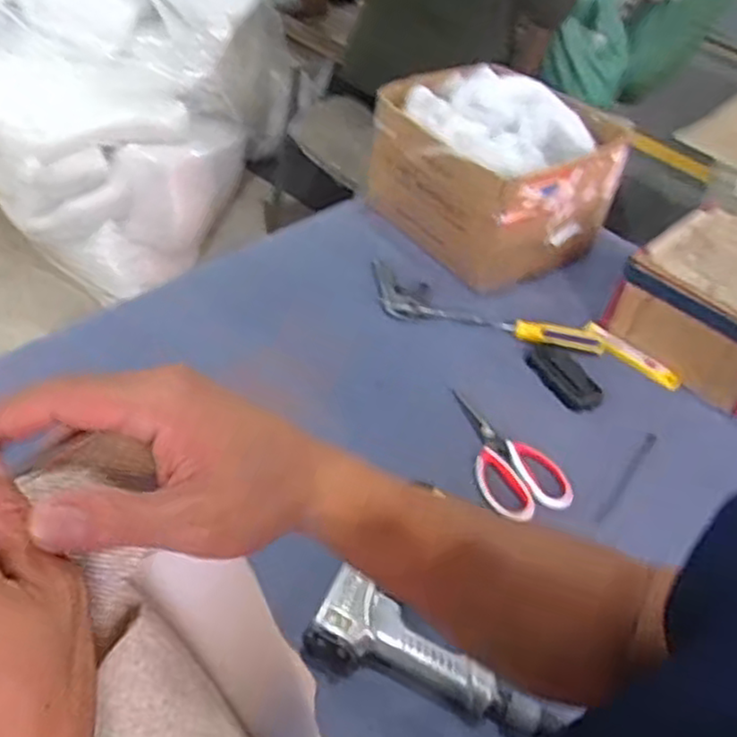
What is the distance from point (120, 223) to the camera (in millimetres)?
1959

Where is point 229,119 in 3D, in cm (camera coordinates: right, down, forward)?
(-42.1, -75.7, 213.0)

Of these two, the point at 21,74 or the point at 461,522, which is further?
the point at 21,74

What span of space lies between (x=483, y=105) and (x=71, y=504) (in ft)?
3.21

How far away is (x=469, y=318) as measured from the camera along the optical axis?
102.9cm

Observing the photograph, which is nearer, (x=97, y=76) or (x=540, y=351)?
(x=540, y=351)

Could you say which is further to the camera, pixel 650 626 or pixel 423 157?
pixel 423 157

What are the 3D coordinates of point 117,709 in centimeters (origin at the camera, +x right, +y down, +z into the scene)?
(-9.8, 13.2, 27.6)

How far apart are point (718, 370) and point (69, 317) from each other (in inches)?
66.07

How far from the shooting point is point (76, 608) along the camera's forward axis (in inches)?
9.19

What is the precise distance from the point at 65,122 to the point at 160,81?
29.0 centimetres

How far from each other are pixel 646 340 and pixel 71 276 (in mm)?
1677

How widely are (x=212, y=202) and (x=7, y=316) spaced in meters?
0.70

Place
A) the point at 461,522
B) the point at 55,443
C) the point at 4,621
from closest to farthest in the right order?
the point at 4,621 < the point at 55,443 < the point at 461,522

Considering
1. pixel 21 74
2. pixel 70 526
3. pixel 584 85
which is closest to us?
pixel 70 526

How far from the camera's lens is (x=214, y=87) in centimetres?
199.1

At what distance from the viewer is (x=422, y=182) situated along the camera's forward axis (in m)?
1.05

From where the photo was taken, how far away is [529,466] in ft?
2.84

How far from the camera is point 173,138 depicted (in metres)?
1.96

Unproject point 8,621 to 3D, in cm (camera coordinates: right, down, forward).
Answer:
(-10.9, 7.6, 21.1)

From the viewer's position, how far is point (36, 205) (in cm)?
196.1

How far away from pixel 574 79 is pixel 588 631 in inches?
85.21

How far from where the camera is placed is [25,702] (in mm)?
206
